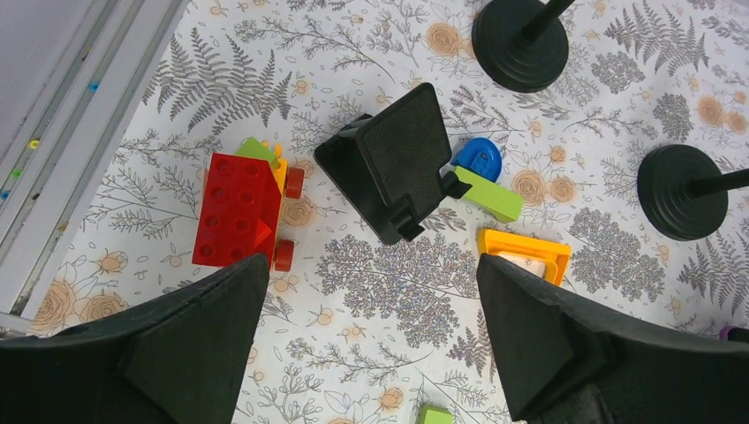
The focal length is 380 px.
distance from fingertips to the black holder at [381, 159]? Answer: 120 millimetres
Given the gripper's current pointing direction, how far ahead of the fingertips is the black stand at [518, 37]? Answer: 326 millimetres
The gripper tips — how far from the green block at [500, 200]? Answer: 245 millimetres
Please say if the black stand at [518, 37] is on the left or right of the tool. Answer: Right
